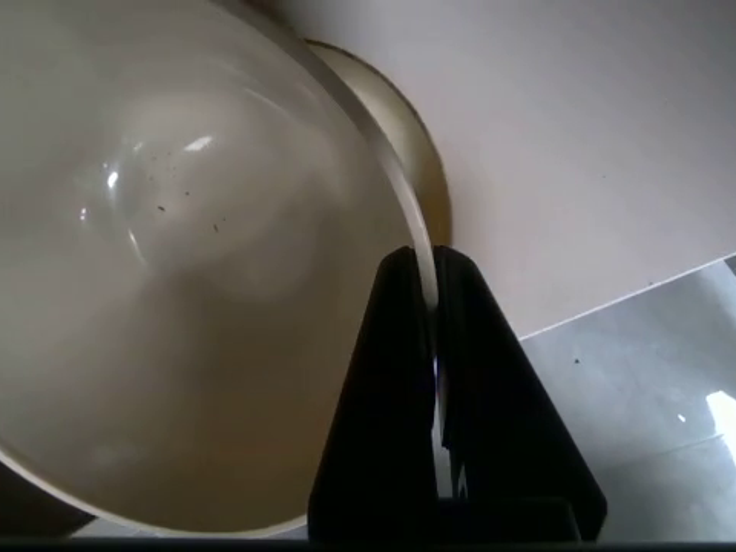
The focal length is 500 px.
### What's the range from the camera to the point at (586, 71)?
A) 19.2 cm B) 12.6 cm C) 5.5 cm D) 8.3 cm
A

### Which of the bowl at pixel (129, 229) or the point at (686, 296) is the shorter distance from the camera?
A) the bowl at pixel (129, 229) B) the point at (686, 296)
A

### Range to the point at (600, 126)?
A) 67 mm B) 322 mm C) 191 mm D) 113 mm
C

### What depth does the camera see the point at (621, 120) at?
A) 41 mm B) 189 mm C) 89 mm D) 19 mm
B

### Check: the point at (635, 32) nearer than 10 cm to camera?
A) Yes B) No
B

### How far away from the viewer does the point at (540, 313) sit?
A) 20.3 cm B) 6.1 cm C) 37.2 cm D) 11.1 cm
A

